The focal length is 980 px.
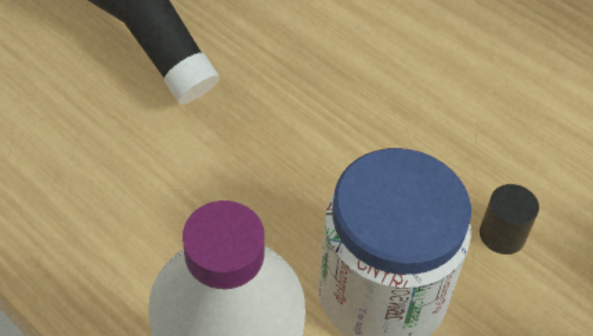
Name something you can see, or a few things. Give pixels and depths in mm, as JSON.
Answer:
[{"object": "jar", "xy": [393, 248], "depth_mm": 458}, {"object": "cylinder", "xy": [509, 219], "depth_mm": 541}]

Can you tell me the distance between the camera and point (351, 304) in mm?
500

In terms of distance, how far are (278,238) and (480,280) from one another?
0.371 ft

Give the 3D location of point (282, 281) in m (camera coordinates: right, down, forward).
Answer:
(-0.006, 0.044, 0.389)

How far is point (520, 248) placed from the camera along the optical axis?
56.7cm

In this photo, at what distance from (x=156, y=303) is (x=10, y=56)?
1.012 feet

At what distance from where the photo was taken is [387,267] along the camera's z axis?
18.19 inches

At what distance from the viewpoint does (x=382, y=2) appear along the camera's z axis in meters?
0.677

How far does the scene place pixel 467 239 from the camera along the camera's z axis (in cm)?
48.4

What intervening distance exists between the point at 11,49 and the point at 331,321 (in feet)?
0.937

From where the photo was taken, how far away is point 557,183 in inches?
23.53

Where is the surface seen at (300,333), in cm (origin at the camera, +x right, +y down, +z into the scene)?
(0.1, 6.6, 39.9)

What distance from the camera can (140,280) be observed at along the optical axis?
1.801ft

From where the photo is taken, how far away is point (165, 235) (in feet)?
1.856
